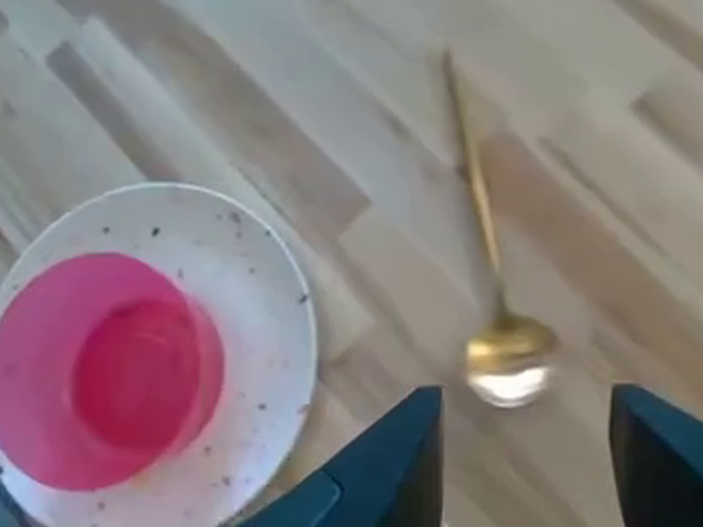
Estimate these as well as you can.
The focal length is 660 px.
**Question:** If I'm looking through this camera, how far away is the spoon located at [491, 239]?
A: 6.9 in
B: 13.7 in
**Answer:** B: 13.7 in

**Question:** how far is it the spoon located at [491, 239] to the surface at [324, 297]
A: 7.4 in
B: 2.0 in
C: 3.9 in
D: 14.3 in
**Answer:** C: 3.9 in

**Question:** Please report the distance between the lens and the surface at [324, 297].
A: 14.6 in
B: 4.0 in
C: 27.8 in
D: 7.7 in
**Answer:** A: 14.6 in

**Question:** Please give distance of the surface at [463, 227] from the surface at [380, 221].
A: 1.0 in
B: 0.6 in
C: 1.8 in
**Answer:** C: 1.8 in

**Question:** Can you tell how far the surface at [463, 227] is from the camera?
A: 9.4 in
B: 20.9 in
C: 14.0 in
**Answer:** C: 14.0 in

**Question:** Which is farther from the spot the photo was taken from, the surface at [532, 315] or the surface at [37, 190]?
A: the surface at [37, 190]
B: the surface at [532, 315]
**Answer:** A: the surface at [37, 190]

